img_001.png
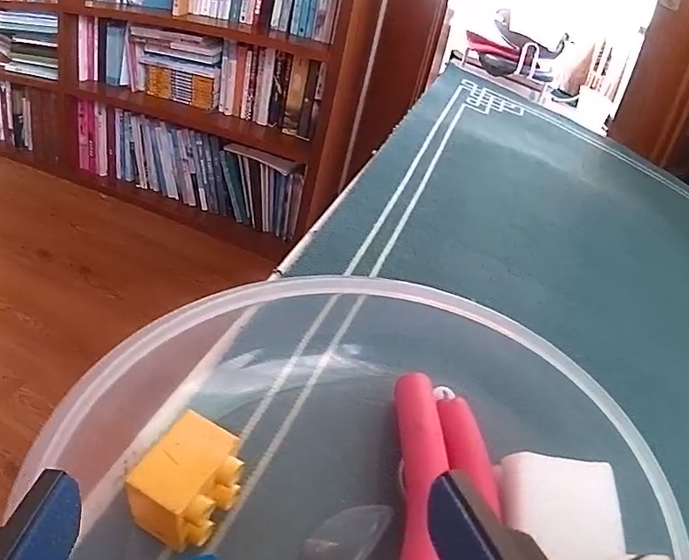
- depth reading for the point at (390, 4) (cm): 116.5
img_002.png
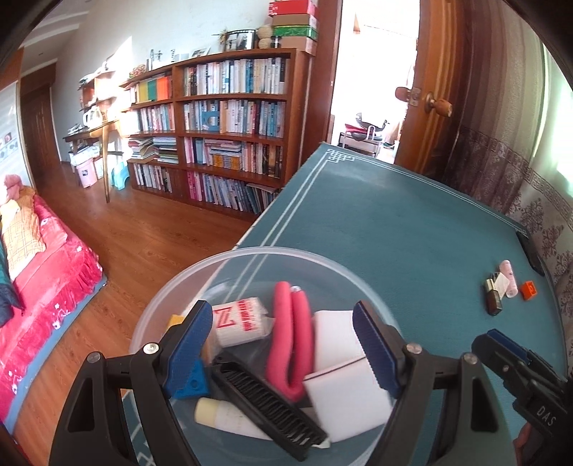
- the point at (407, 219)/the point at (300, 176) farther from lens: point at (300, 176)
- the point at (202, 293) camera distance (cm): 20.8
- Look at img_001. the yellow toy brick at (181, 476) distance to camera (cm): 13.6
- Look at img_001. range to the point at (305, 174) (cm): 129.3
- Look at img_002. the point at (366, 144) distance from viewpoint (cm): 255.4
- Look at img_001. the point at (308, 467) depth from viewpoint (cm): 18.0
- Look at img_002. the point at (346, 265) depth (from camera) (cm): 25.7
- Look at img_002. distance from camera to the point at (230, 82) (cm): 97.3
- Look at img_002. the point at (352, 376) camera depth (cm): 11.6
